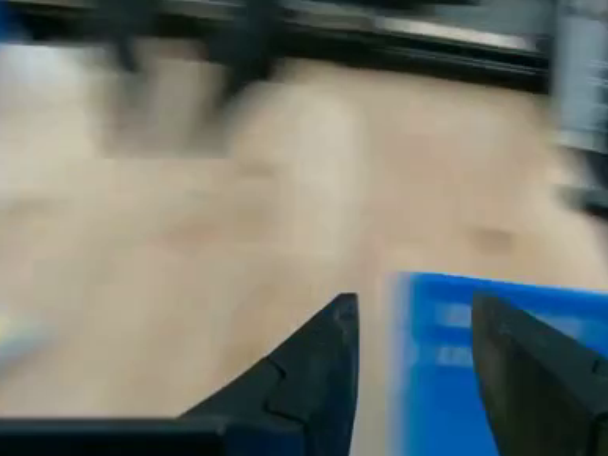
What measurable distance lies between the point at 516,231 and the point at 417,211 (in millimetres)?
69

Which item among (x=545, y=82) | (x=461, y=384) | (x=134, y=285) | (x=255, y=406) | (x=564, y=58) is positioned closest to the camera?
(x=255, y=406)

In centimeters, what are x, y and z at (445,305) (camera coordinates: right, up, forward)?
(6.3, -3.5, 22.2)

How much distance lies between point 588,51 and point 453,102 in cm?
13.2

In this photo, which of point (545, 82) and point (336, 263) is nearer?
point (336, 263)

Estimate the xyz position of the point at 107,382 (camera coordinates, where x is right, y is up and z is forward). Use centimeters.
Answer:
(-8.7, -6.9, 23.9)

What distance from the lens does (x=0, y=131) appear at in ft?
1.28

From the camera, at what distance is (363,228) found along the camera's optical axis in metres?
0.33

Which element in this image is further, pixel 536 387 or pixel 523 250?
pixel 523 250

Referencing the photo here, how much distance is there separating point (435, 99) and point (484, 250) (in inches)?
8.40

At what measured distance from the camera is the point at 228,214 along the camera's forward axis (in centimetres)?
33.3

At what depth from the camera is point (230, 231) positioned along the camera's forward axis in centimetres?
32.0

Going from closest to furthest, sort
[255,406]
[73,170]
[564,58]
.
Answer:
[255,406]
[73,170]
[564,58]

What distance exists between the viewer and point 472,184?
1.224ft

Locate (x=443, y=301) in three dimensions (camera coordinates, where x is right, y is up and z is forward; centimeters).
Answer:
(6.2, -3.2, 22.0)

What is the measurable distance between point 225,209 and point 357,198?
0.292ft

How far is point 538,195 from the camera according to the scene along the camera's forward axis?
0.37 metres

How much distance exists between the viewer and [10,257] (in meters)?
0.29

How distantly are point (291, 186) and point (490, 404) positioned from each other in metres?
0.28

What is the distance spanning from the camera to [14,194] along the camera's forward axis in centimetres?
33.7

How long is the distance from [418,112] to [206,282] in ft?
0.88

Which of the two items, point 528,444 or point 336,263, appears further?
point 336,263

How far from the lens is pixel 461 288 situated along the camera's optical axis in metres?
0.22
